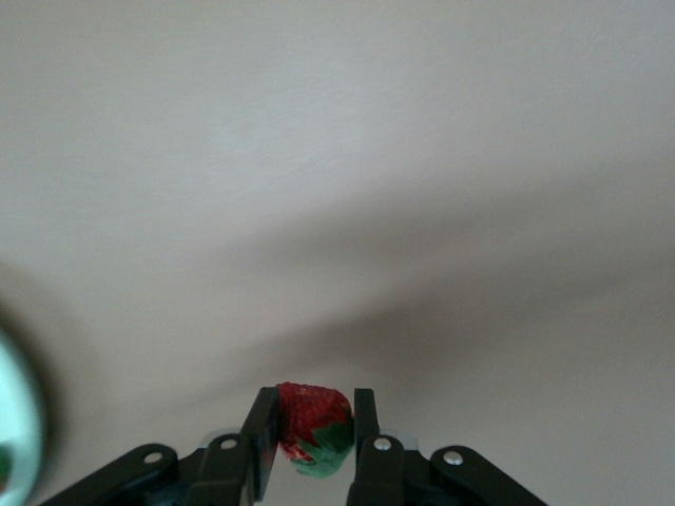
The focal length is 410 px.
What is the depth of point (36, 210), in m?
0.246
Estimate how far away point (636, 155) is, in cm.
23.5
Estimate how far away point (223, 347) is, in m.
0.261
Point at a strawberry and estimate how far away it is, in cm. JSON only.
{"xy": [317, 422], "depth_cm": 14.4}
